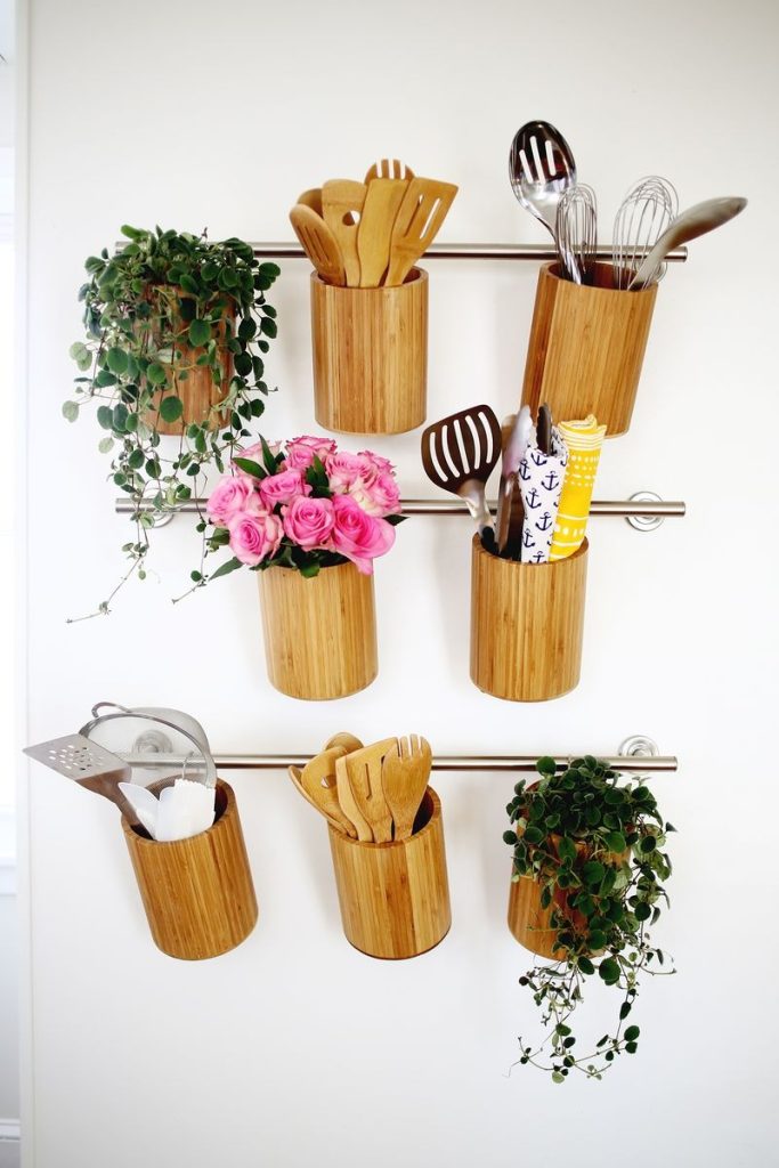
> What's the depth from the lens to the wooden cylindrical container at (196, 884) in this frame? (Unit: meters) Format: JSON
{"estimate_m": 1.36}
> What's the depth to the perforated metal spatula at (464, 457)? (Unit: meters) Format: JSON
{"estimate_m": 1.29}
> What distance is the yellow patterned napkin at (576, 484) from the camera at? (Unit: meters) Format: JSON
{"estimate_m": 1.25}
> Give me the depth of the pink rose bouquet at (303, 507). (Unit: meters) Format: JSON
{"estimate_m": 1.22}
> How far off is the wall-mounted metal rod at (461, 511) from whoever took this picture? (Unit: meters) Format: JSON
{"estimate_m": 1.37}
